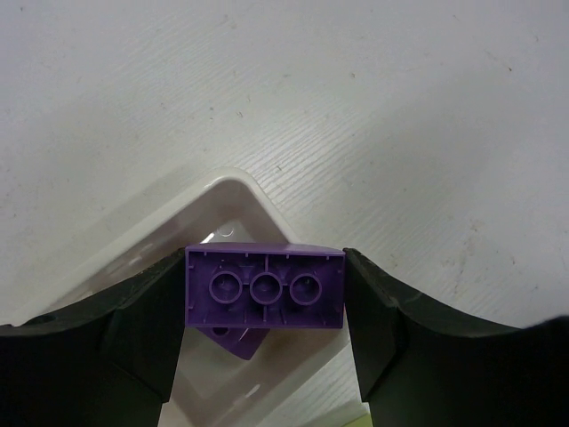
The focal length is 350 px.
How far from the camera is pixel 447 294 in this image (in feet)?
0.75

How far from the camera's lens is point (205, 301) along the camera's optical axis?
136 millimetres

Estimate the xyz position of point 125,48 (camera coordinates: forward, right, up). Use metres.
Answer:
(0.227, -0.106, 0.112)

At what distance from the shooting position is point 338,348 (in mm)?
152

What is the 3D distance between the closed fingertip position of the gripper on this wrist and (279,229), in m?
0.01

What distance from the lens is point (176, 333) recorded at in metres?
0.12

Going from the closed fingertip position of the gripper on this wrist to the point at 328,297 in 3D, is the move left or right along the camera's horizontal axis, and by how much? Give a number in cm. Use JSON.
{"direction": "right", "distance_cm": 2.2}

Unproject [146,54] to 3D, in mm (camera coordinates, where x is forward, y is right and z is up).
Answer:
(229, -93, 109)

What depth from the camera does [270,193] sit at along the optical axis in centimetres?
22.4

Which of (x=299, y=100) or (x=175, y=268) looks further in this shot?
(x=299, y=100)

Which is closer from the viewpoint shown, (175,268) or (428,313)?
(428,313)

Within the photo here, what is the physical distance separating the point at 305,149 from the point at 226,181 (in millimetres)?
87

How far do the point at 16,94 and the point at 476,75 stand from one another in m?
0.32

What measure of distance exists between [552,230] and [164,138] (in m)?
0.28

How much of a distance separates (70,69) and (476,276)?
29.8 cm

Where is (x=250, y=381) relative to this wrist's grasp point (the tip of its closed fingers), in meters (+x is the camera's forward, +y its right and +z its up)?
(0.037, -0.014, -0.071)

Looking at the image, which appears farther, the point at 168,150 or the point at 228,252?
the point at 168,150

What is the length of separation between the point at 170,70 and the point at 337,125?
0.12 meters

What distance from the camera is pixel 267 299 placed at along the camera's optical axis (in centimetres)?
13.3

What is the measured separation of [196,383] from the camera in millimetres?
198

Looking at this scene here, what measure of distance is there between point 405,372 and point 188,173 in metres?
0.18

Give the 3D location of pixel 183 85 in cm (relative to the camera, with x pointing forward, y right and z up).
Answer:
(22.8, -6.8, 8.7)

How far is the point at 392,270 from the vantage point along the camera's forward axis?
22.6 centimetres

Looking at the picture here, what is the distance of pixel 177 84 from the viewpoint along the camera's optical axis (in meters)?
0.23

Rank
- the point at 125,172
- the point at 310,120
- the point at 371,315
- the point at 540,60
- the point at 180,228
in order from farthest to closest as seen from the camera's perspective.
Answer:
the point at 540,60 > the point at 310,120 > the point at 125,172 > the point at 180,228 > the point at 371,315

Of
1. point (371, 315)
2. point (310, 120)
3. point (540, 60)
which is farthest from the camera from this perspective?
point (540, 60)

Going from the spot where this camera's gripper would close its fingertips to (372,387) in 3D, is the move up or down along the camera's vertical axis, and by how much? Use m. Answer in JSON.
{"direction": "down", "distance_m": 0.033}
